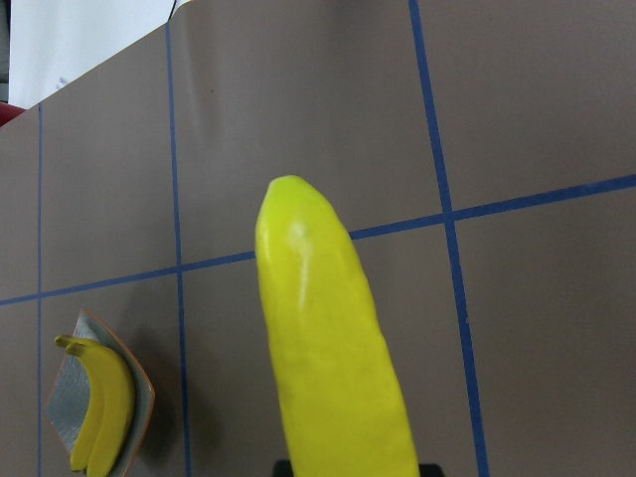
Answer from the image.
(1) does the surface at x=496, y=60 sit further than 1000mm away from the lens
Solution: no
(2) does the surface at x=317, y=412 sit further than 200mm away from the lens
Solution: no
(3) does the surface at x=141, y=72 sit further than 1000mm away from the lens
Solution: no
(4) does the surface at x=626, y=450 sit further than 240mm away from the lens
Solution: yes
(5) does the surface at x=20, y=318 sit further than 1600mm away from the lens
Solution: no
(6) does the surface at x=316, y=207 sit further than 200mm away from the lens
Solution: no
